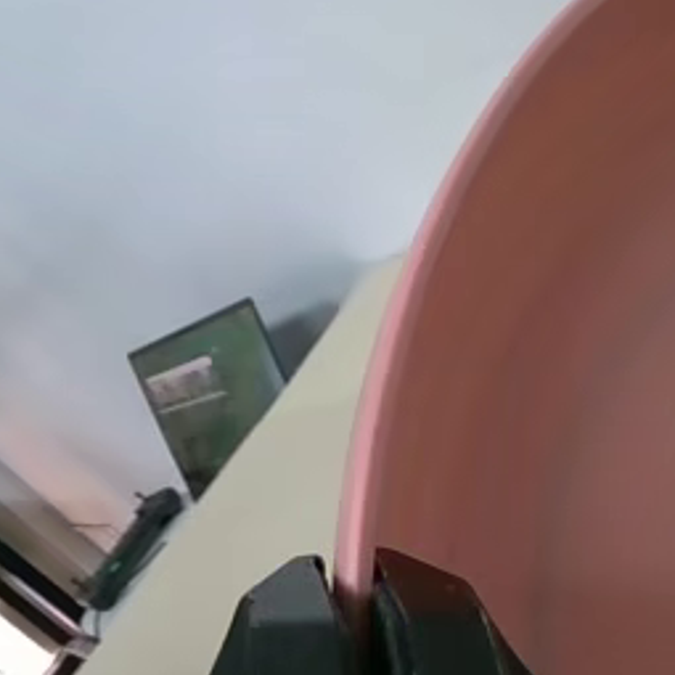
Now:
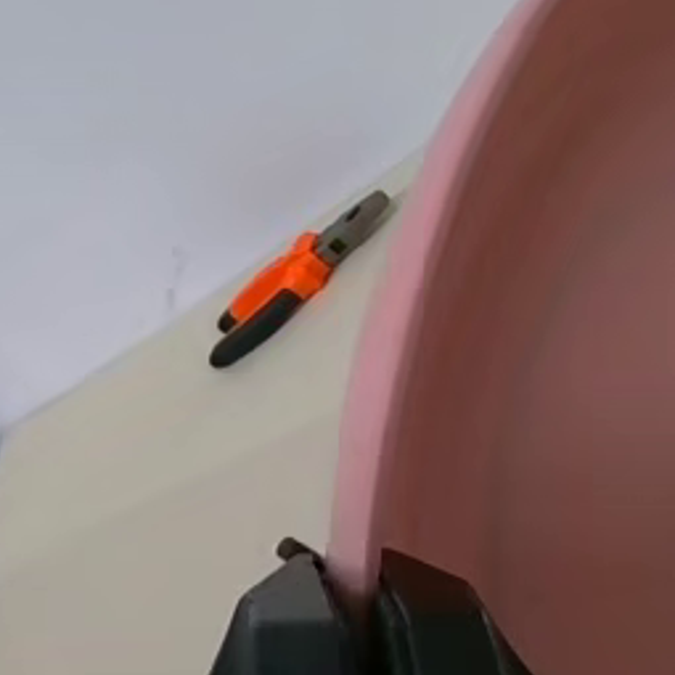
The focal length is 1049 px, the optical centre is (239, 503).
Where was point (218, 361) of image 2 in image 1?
hidden
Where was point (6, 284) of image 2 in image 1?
[414, 121]
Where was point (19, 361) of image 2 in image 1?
[403, 201]
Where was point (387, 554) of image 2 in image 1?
on the gripper
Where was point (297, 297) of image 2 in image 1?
out of view
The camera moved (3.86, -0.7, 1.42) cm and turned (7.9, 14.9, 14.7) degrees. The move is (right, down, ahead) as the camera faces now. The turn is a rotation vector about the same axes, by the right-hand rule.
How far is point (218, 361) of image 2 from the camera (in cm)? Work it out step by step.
Match in image 1: hidden, so can't triangulate
Estimated depth ≈ 64.6 cm
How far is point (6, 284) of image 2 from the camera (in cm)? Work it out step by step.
Match in image 1: (414, 121)
Lens distortion: small
With the camera's turn undone = (414, 121) rotated by (-7.9, -14.9, -14.7) degrees = (60, 281)
Shift in x = 60 − 6 = 54 px
Pixels from centre = 60 − 239 = -179 px
Depth = (focal length × move right − pixels from centre × move ahead) / shift = (1049 × 3.86 − (-179) × 1.42) / 54 = (4049.14 − (-254.18)) / 54 = 4303.32 / 54 = 79.7 cm
